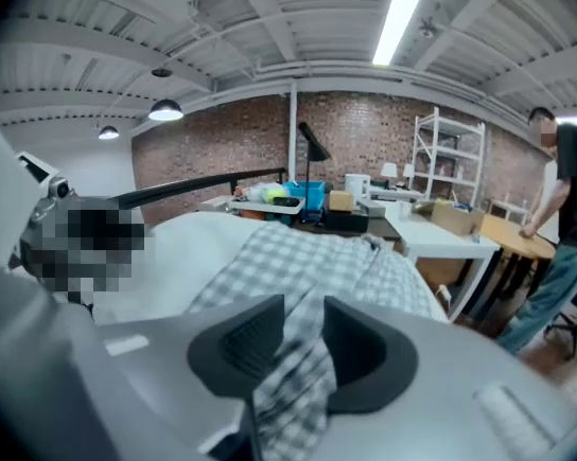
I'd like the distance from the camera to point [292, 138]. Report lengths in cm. about 250.9 centimetres
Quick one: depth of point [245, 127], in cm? about 279.6 centimetres
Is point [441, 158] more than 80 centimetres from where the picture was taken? yes
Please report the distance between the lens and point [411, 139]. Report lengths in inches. about 79.8 inches
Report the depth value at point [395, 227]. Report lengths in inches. about 28.5 inches
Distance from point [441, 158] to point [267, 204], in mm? about 3181 millimetres
